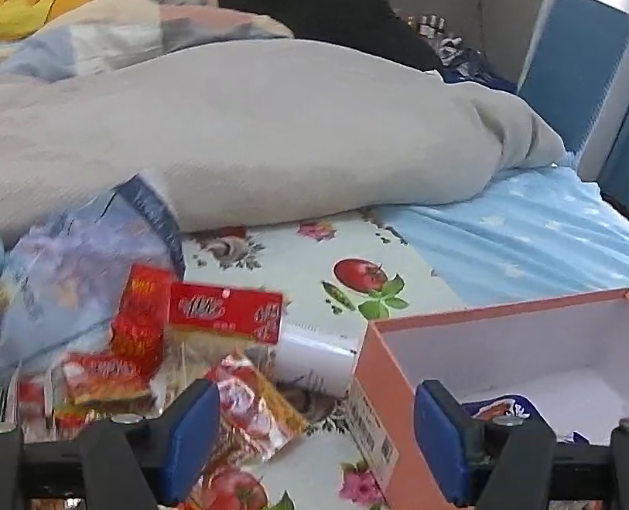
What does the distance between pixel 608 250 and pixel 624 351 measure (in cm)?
37.4

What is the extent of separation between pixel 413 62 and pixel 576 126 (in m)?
0.843

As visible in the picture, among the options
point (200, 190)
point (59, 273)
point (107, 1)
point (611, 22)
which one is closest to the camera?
point (59, 273)

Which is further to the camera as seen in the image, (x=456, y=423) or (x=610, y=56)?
(x=610, y=56)

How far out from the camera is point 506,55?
2042mm

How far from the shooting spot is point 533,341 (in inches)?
22.00

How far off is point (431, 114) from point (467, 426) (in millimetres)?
897

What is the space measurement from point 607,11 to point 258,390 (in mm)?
1767

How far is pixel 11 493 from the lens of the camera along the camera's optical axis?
0.233 ft

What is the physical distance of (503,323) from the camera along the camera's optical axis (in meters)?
0.524

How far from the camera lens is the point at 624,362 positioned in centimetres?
58.3

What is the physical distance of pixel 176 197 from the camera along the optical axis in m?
0.688

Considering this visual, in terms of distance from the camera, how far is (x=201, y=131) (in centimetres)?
78.4

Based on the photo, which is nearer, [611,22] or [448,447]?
[448,447]

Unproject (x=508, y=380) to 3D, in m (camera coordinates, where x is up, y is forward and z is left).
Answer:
(-0.133, 0.580, -0.206)

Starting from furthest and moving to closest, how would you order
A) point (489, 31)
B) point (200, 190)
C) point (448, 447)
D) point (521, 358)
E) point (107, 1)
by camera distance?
point (489, 31) → point (107, 1) → point (200, 190) → point (521, 358) → point (448, 447)

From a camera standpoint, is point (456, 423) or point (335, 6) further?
point (335, 6)

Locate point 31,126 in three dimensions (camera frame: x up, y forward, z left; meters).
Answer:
(0.180, 0.727, 0.395)

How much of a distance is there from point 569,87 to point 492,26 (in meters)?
0.461

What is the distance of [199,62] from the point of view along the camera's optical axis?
3.059 feet

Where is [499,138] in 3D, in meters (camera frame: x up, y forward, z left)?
(0.213, 1.005, -0.336)

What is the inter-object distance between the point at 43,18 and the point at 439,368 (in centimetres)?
142.7

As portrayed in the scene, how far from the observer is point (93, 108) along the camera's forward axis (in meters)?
0.806
